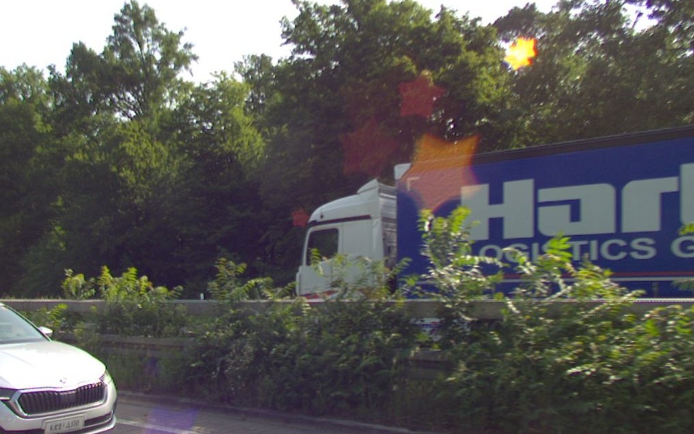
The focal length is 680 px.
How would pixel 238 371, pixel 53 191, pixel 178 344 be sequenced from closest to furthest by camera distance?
1. pixel 238 371
2. pixel 178 344
3. pixel 53 191

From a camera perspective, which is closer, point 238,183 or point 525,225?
point 525,225

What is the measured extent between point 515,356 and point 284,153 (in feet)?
117

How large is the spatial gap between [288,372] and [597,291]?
3189 mm

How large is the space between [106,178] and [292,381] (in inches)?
1790

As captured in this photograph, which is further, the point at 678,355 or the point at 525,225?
the point at 525,225

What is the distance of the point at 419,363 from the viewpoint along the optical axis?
292 inches

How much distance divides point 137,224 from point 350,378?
47549 millimetres

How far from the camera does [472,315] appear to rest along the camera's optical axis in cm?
734

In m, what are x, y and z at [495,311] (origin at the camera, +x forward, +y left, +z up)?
(7.21, -1.47, -0.94)

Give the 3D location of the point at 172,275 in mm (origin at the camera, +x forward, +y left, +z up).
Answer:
(49912, 13214, -4213)

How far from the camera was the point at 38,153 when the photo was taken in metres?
64.5

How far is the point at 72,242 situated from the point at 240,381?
49858 mm

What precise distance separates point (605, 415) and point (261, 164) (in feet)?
120

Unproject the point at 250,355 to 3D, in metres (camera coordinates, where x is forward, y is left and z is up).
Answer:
(7.99, 1.16, -1.61)

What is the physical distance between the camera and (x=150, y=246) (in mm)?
53009

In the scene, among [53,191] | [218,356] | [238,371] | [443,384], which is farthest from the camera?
[53,191]

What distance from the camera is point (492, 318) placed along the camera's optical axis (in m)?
7.27

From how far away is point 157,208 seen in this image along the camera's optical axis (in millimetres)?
51880

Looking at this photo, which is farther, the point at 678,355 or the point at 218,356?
the point at 218,356

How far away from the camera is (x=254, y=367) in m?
8.08

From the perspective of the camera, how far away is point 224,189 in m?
45.4

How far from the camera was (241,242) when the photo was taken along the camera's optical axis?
46.6 m
